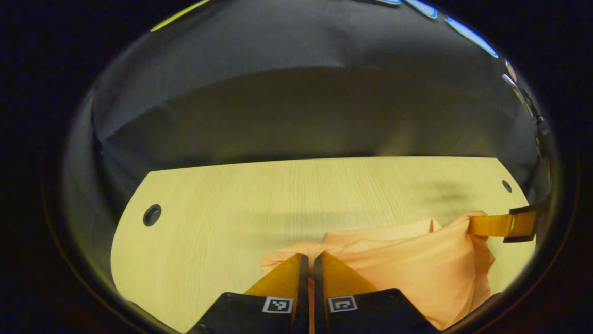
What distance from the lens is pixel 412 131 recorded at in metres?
0.272

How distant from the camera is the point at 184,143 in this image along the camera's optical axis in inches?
11.25

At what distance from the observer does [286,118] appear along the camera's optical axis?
0.266 metres

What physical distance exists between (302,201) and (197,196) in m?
0.198

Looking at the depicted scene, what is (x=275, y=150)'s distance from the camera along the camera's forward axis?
12.27 inches

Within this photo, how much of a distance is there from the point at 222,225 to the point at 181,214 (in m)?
0.097

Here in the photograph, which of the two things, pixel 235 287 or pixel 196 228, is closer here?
pixel 235 287

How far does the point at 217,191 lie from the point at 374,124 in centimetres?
32.0

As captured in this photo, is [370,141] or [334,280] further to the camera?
[370,141]

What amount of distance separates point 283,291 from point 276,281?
0.015 metres

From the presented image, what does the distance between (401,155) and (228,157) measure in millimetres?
383

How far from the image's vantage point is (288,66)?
0.197m

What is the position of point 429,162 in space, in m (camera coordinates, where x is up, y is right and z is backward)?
(0.017, 0.315, -0.295)

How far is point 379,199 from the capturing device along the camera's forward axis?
9.26 inches

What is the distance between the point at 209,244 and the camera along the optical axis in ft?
0.615

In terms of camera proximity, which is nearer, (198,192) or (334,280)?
(334,280)

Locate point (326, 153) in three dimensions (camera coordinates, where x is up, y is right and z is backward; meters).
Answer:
(0.032, 0.058, -0.319)

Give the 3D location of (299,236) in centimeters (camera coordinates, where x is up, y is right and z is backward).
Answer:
(-10.4, 0.3, -19.7)

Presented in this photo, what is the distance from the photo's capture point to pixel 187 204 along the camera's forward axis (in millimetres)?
248

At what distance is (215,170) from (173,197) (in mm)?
120

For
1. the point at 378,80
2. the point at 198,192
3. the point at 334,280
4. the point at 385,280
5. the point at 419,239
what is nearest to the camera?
the point at 334,280

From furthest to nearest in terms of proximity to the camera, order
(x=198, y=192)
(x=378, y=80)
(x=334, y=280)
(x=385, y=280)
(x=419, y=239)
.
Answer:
1. (x=198, y=192)
2. (x=378, y=80)
3. (x=419, y=239)
4. (x=385, y=280)
5. (x=334, y=280)

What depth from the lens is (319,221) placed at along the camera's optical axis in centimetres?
21.5
